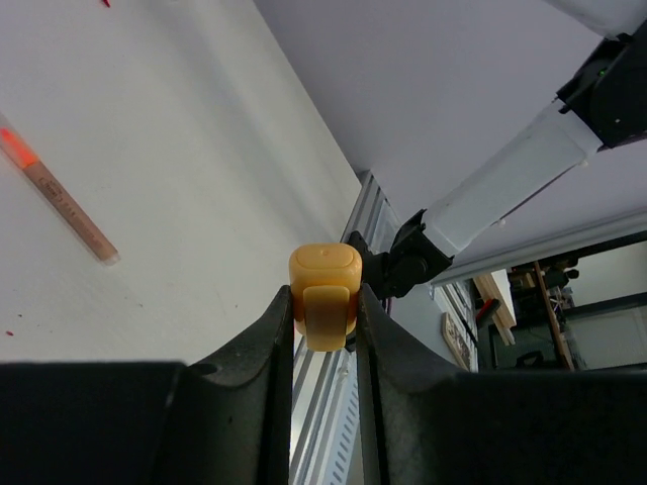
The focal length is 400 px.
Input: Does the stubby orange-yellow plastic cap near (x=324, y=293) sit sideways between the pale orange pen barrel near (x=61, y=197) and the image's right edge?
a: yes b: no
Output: a
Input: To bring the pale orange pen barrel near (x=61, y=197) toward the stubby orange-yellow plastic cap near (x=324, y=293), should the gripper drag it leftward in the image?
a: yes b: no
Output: b
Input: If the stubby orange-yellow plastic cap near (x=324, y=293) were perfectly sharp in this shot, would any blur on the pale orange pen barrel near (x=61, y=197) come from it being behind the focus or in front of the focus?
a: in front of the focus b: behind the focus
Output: b
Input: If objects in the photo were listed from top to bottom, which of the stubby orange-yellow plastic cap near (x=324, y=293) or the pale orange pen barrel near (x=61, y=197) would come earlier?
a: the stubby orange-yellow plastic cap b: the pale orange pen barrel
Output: b
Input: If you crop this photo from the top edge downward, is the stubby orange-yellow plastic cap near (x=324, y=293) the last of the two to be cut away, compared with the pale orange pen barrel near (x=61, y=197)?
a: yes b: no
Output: a
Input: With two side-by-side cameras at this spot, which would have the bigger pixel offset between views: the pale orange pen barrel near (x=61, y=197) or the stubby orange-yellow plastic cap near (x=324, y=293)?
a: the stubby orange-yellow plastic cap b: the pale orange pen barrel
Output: a
